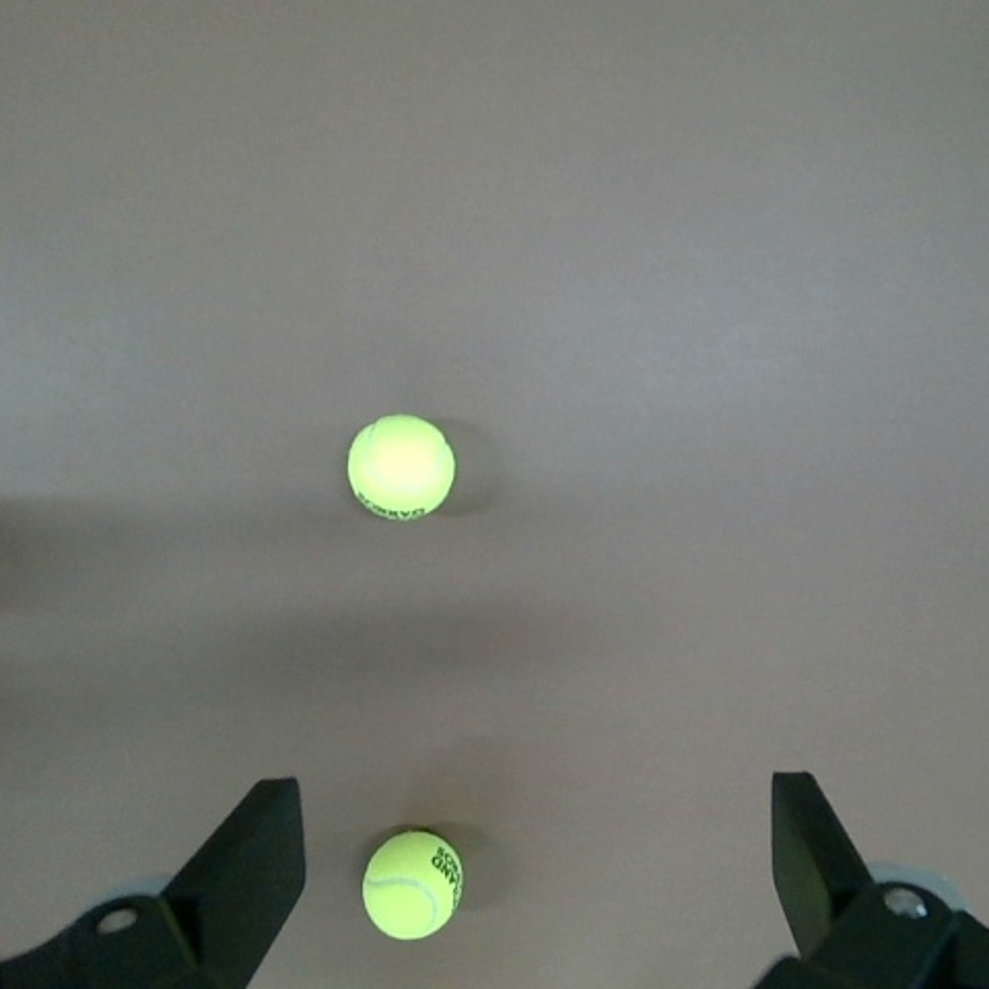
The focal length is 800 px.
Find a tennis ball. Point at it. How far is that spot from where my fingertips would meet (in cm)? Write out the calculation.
Where the fingertips would meet: at (537, 788), depth ≈ 16.4 cm
Tennis ball: at (413, 874), depth ≈ 52.2 cm
Forward = object depth - fingertip depth = 52.2 - 16.4 = 35.8 cm
Right of the fingertips ≈ -10.6 cm
Down from the fingertips ≈ 18.8 cm
Total distance = sqrt(forward^2 + right^2 + down^2) = sqrt(35.8^2 + (-10.6)^2 + 18.8^2) = 41.8 cm
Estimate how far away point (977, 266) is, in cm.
54.9
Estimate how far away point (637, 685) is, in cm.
57.2
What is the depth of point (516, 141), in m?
0.530
